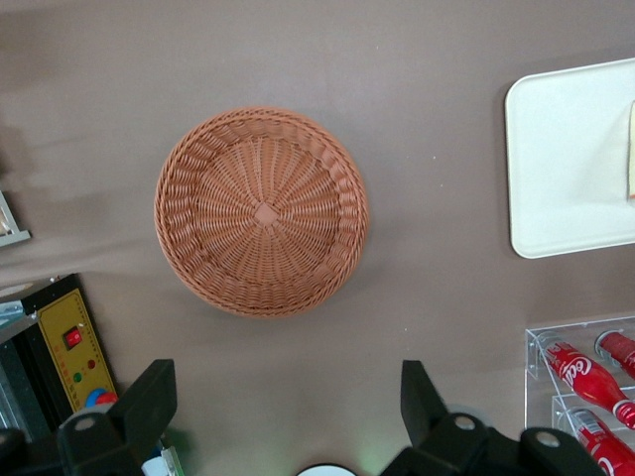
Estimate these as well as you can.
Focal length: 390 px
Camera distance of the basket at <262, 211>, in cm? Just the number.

56.7

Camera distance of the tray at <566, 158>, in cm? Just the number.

56.2

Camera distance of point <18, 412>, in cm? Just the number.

51.9

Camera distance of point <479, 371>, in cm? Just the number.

64.9

